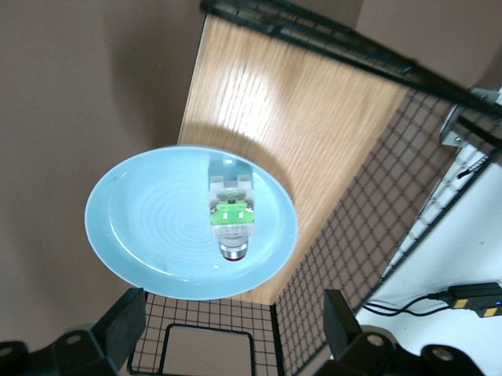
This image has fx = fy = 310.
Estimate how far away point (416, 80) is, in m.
0.132
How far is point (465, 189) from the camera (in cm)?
16.4
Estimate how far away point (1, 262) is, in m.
0.527
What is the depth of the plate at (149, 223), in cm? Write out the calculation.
Actual size ≈ 18.0 cm
Opposite edges: (85, 222), (296, 222)
Size in the image = 296 − 85 = 211 px
Depth = focal length × actual size ÷ size in the image = 310 × 18.0 ÷ 211 = 26.4 cm
